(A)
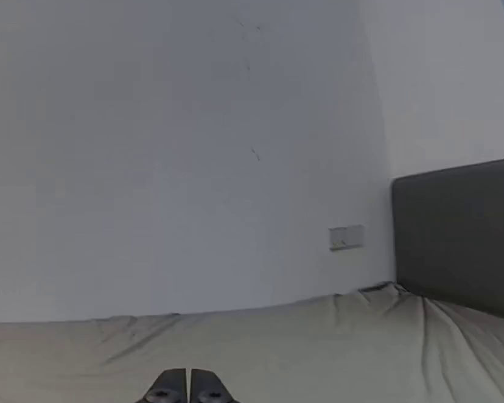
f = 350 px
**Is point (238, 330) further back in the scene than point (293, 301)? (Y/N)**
N

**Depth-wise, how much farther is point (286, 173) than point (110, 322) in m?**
0.26 metres

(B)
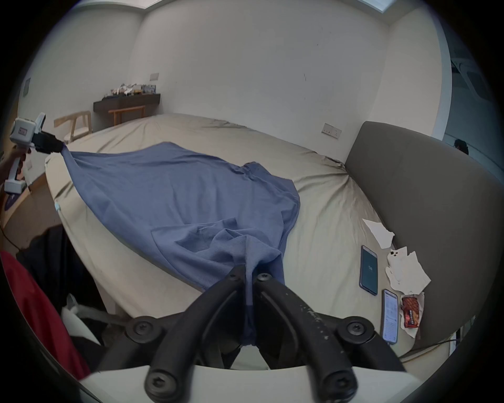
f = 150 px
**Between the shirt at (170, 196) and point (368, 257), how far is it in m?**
0.59 metres

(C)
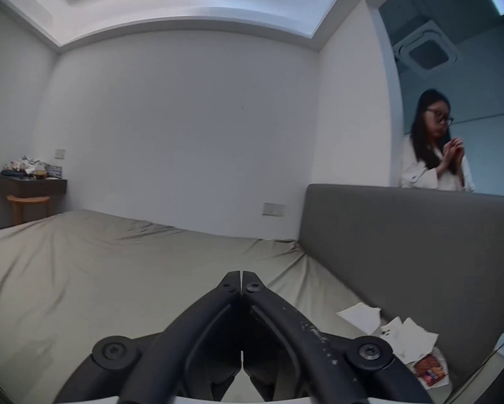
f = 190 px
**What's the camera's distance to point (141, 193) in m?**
1.32 metres

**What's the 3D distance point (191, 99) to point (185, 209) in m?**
0.90 metres

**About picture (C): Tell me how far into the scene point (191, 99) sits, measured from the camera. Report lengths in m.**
1.30 metres

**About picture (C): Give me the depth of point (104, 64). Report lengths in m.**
1.09 metres

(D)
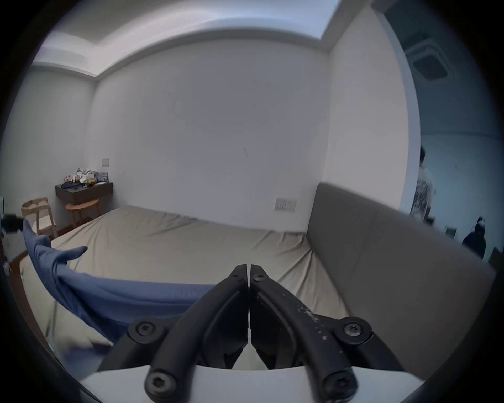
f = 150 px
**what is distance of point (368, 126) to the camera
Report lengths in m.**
0.59 metres

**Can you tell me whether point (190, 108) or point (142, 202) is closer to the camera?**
point (190, 108)

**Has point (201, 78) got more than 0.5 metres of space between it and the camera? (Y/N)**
Y

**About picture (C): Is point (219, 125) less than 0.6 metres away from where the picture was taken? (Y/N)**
N

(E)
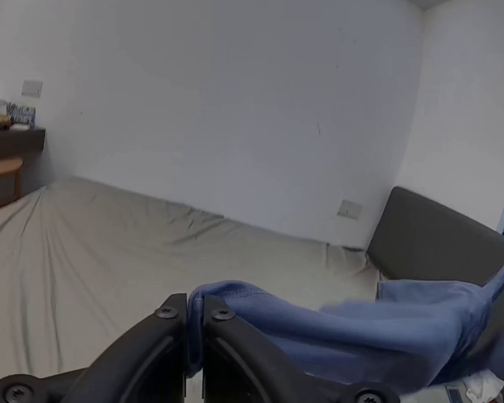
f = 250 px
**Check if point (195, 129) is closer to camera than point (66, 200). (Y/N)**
N

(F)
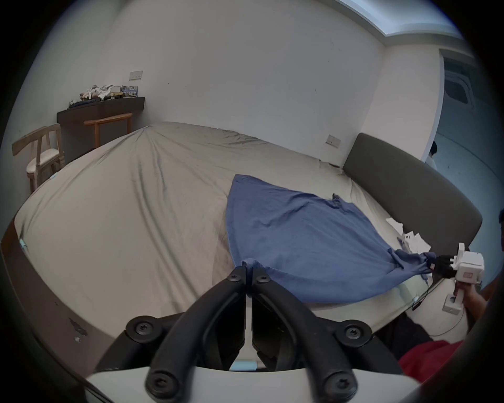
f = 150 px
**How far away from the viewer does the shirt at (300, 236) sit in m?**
0.39 metres

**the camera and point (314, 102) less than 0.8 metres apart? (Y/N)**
N

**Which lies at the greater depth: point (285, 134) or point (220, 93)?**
point (285, 134)

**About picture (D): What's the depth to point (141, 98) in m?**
1.04 metres

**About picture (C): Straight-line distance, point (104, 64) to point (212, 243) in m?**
2.06 metres

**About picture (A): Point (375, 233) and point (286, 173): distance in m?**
0.52 metres

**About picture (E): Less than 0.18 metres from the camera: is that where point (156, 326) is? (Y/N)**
Y

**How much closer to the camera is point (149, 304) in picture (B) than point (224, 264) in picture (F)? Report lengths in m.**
0.11 metres

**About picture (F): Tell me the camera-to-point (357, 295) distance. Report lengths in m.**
0.24 metres

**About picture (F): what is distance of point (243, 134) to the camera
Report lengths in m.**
1.33 metres

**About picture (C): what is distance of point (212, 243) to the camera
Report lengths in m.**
1.20 metres

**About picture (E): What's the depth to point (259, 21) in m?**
1.13 metres

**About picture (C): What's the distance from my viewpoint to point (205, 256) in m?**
0.98 metres

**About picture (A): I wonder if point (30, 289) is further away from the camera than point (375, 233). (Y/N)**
N

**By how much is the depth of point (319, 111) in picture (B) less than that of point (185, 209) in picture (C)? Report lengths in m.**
0.30 metres

